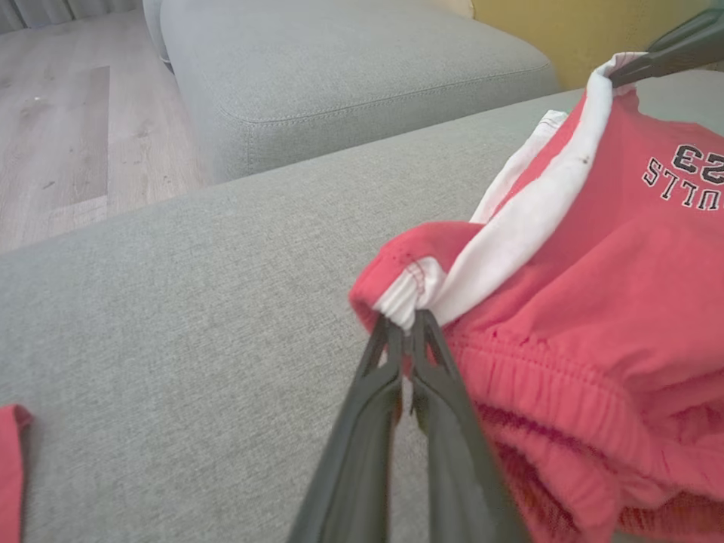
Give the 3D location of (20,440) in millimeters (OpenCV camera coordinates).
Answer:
(-132, 65, 147)

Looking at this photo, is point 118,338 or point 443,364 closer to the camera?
point 443,364

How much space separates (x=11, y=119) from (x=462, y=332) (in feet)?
6.307

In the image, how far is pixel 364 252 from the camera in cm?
20.2

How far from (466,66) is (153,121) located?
3.816 ft

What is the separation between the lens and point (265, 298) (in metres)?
0.186

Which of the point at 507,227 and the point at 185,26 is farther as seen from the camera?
the point at 185,26

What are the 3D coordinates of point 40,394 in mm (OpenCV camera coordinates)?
(-135, 52, 163)

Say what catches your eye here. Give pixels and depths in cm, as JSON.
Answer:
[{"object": "garment", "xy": [638, 286], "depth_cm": 12.4}, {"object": "wooden floor", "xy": [13, 151], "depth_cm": 122.9}]

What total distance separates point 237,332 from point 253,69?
0.478 metres

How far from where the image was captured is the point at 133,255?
0.231m

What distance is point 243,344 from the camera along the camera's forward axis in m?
0.168

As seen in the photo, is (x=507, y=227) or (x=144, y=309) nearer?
(x=507, y=227)

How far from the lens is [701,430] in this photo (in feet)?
0.318

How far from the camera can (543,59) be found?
0.600m

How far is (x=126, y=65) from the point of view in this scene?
1783mm

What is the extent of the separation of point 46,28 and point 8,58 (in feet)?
2.184

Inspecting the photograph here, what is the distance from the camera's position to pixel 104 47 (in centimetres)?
206.1
